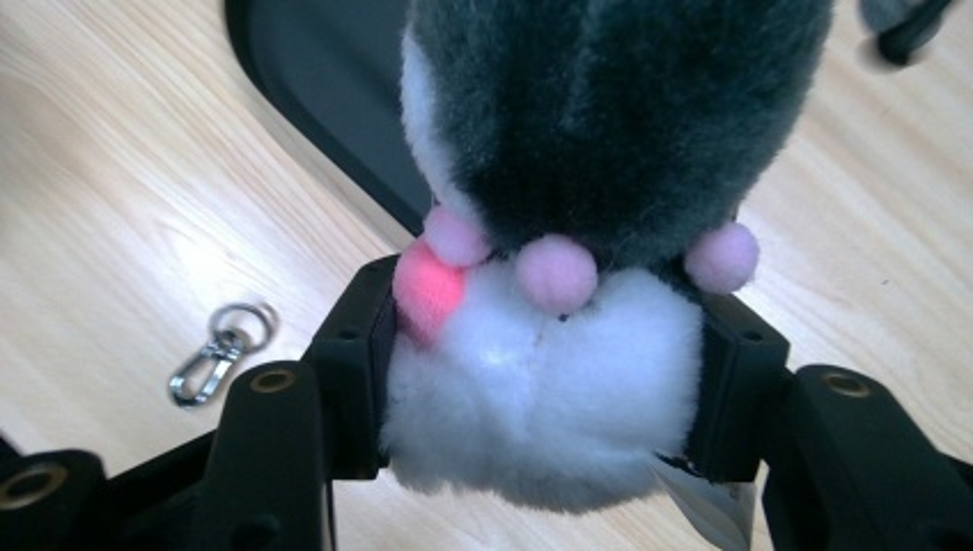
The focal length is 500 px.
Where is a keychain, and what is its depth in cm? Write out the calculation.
Position in the image: (228, 345)
Opposite edges: (170, 393), (264, 306)
Apparent size = √((264 - 170)² + (393 - 306)²) = 128 px
True size ≈ 6.7 cm
Distance from the camera = focal length × true size / apparent size = 500 × 6.7 / 128 = 26.2 cm
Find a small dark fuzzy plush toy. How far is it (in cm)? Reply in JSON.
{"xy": [602, 109], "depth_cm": 6.4}
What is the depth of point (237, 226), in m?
0.275
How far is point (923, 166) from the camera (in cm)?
28.0
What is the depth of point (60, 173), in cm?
27.6
